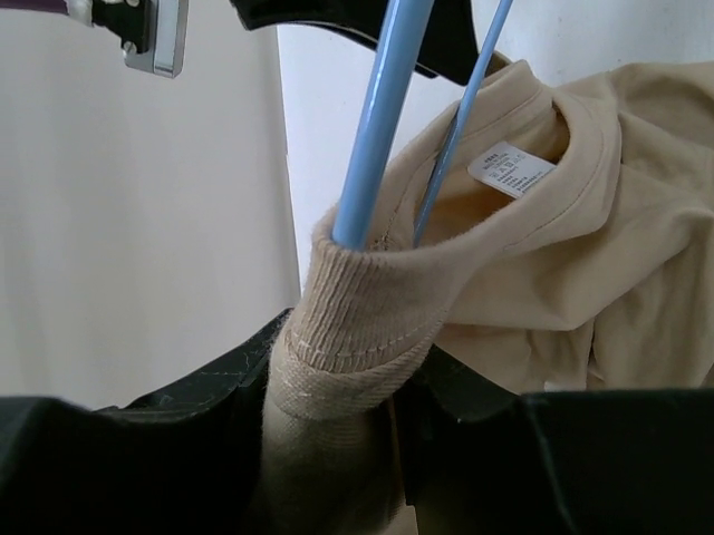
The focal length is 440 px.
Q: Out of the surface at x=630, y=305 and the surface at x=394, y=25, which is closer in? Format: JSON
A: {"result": "surface at x=394, y=25"}
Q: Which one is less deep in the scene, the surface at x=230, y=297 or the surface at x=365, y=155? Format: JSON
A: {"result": "surface at x=365, y=155"}
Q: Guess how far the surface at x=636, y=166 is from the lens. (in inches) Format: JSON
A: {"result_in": 9.8}
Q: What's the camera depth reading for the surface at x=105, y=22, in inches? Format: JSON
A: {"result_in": 7.6}
